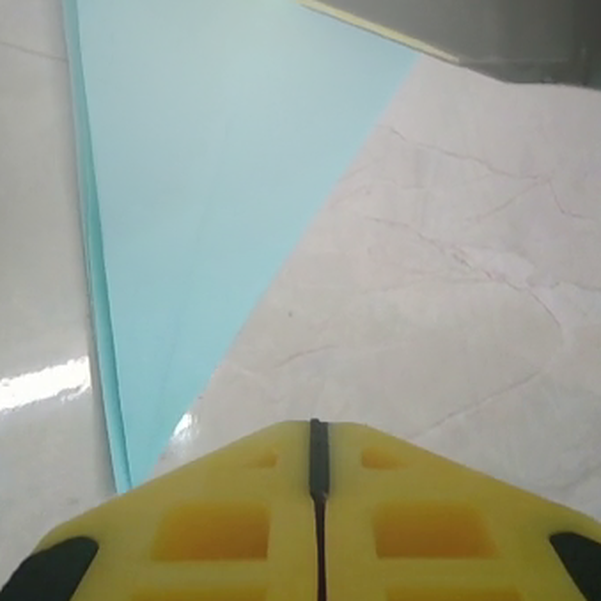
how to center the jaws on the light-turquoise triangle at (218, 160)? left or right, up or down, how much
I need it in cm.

About 2.1 centimeters to the left and 1.3 centimeters up.

